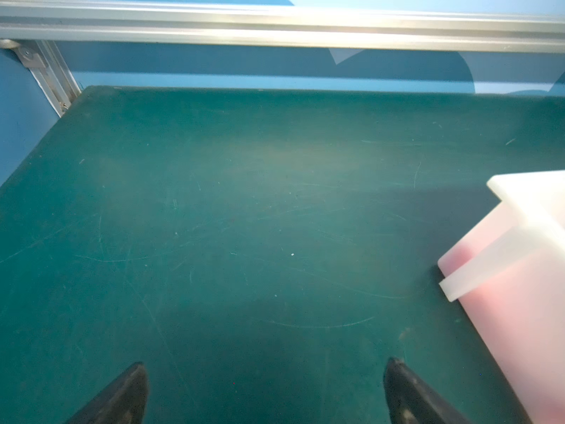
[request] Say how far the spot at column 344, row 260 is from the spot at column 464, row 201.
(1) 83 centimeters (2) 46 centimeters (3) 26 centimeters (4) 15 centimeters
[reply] 4
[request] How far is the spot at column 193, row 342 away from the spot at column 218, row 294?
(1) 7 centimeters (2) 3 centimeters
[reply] 2
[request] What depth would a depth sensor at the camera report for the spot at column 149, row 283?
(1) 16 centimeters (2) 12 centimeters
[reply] 1
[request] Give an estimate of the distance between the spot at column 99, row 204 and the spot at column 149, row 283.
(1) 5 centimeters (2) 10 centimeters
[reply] 2
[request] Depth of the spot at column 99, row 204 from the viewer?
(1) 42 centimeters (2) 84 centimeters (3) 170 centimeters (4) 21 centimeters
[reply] 4
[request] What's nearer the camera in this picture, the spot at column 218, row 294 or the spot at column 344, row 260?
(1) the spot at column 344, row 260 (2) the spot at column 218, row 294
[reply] 2
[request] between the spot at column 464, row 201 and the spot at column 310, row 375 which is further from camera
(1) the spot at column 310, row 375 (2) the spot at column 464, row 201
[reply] 2
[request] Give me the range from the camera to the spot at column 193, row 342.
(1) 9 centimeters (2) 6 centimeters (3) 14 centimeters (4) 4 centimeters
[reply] 3
